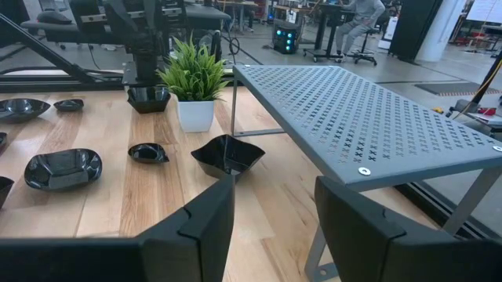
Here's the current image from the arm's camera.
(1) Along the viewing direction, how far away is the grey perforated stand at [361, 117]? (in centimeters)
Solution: 29.7
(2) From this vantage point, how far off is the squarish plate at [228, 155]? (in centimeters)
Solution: 41.3
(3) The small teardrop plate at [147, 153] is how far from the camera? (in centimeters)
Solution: 41.0
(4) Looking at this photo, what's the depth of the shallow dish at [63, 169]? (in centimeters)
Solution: 33.9
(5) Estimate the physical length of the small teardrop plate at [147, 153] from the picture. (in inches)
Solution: 2.5
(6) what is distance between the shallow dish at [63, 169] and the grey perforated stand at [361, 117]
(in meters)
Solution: 0.389
